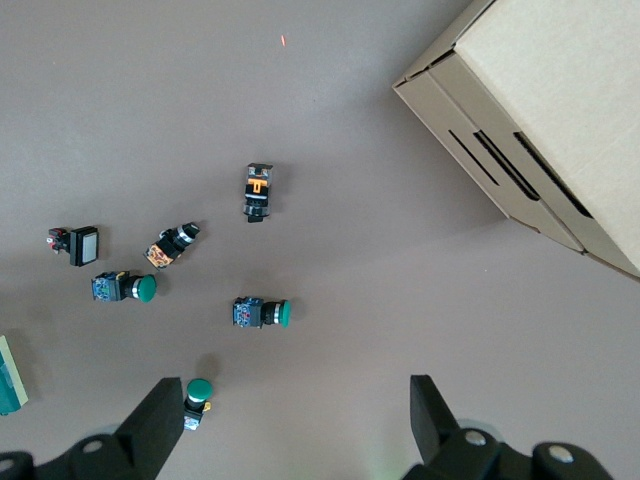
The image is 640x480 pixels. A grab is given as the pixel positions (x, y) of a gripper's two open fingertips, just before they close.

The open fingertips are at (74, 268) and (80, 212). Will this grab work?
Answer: Yes

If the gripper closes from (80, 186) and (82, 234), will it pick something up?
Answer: No

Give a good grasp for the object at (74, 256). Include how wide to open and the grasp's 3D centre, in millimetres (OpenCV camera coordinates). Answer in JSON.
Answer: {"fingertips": [[77, 212], [78, 270]], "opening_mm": 85, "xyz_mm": [-342, 0, 538]}

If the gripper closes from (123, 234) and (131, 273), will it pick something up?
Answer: No

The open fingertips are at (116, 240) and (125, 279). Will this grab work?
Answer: No

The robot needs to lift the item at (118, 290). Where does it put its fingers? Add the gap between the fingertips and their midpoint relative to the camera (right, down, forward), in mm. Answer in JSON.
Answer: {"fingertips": [[126, 265], [130, 301]], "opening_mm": 56, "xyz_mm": [-280, 61, 555]}

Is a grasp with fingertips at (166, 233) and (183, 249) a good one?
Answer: No

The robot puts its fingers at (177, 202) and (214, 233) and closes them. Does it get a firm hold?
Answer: No

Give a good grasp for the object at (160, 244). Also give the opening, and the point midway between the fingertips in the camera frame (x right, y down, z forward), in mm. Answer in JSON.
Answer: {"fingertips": [[158, 226], [191, 255]], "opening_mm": 59, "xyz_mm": [-205, -1, 538]}

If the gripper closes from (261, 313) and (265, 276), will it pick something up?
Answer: No

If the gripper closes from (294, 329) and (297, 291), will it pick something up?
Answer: No

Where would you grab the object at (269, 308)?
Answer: [[261, 331], [264, 288]]

